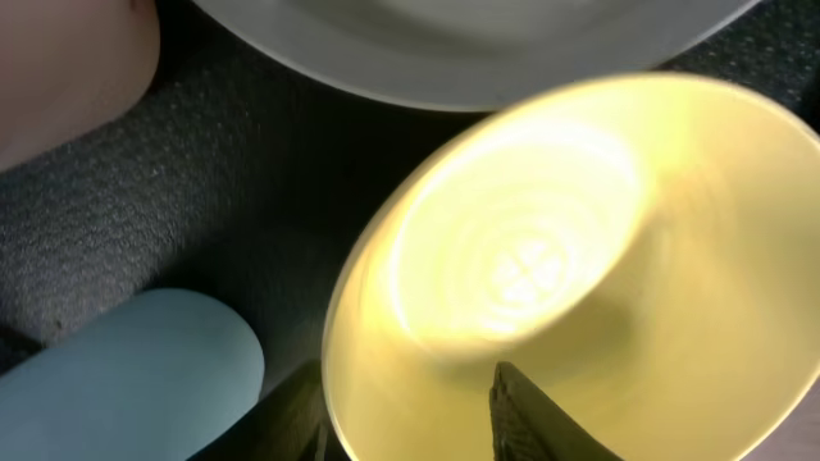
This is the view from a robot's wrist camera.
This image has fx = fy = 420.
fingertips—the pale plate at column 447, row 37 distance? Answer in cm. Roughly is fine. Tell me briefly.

Estimated at 9 cm.

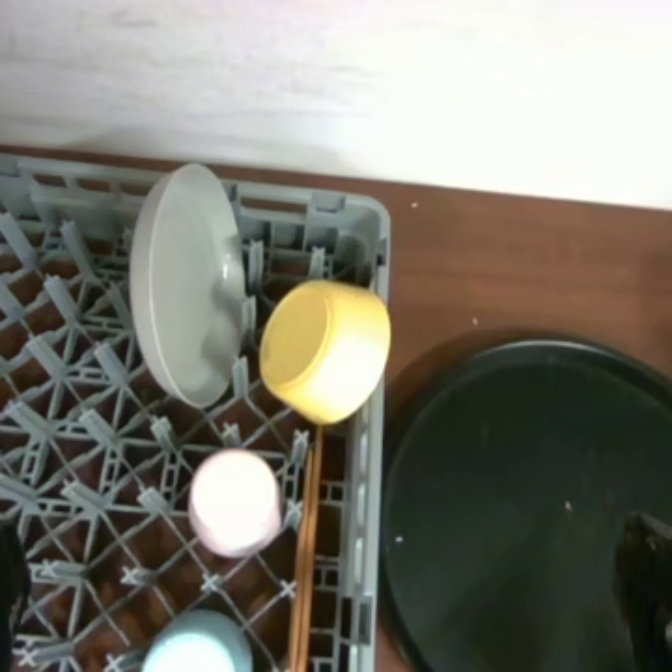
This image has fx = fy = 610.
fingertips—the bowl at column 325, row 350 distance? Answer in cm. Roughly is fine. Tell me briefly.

Estimated at 35 cm.

